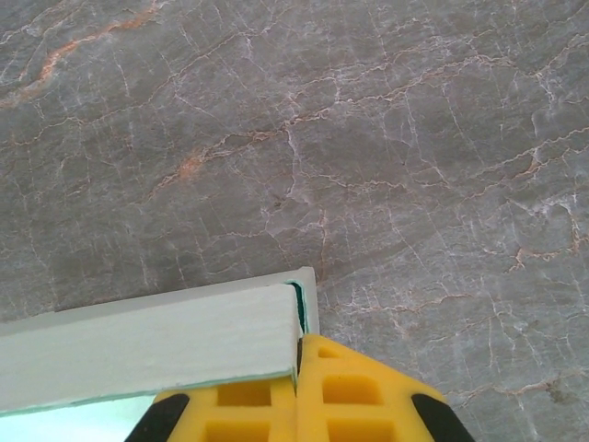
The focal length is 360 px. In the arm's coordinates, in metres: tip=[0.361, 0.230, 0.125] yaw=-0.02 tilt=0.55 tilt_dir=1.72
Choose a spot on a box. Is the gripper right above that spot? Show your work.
Box: pixel (138, 345)
Going straight down, the gripper lands at: (319, 298)
Error right in the picture ≈ -0.038 m
Error up in the picture ≈ 0.004 m
Picture right, in the arm's axes = (cos(yaw), sin(yaw)) = (cos(-0.02), sin(-0.02)) = (1.000, -0.020)
Picture up, in the arm's axes = (-sin(yaw), cos(yaw)) = (0.020, 1.000)
Move = error right · picture right + error up · picture up = -0.038 · (1.000, -0.020) + 0.004 · (0.020, 1.000) = (-0.038, 0.005) m
Target = tip + move = (0.361, 0.230) + (-0.038, 0.005) = (0.323, 0.235) m
Distance to move = √((-0.038)² + 0.005²) = 0.038 m
Lined up (within 0.02 m)? 0.038 ≥ 0.02, so no
